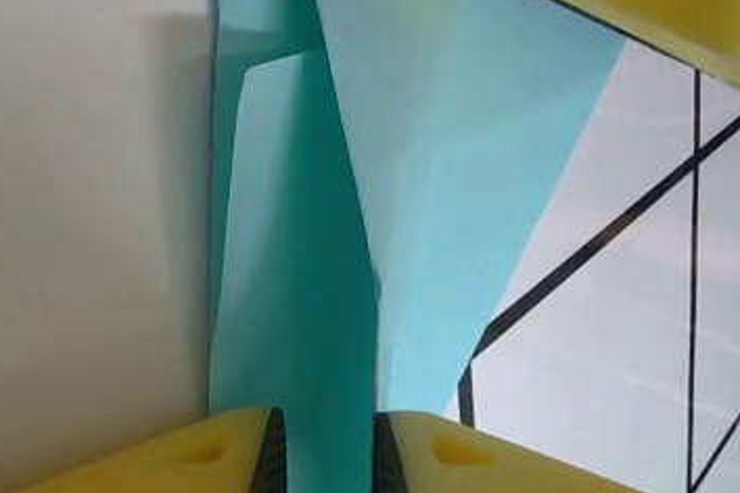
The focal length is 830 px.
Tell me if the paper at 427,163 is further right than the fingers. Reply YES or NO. YES
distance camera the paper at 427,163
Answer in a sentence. The z-distance from the camera to the paper at 427,163 is 4.5 inches.
